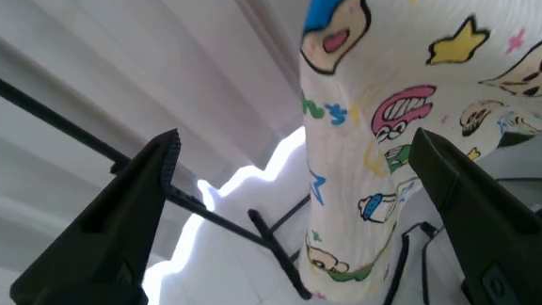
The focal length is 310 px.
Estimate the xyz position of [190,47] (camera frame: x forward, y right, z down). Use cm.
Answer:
(92.5, -24.7, -31.9)

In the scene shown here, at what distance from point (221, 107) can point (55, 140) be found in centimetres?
52.3

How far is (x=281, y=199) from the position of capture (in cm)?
123.7

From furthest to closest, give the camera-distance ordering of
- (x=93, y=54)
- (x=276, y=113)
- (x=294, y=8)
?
1. (x=276, y=113)
2. (x=294, y=8)
3. (x=93, y=54)

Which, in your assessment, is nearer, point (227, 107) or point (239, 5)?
point (239, 5)

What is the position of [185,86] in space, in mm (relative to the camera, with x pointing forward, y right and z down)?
(1000, -282, -217)

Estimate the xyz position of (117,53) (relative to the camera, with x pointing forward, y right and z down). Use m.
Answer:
(0.842, -0.430, -0.276)

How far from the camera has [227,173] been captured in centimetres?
135.0

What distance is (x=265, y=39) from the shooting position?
3.366 feet

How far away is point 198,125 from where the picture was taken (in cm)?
112.9

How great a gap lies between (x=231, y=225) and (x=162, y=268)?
0.594 metres

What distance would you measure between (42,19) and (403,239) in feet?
3.825

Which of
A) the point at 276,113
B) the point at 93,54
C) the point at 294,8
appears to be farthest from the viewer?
the point at 276,113

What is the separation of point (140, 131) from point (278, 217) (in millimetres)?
597

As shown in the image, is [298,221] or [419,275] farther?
[298,221]

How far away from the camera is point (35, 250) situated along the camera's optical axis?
3.495 ft

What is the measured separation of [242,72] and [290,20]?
0.237 m

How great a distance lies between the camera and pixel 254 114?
1.217m

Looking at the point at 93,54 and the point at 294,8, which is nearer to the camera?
the point at 93,54

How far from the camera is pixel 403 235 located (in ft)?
3.252

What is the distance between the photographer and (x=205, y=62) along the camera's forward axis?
0.977 meters

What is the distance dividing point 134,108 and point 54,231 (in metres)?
0.543

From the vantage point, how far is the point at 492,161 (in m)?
0.987
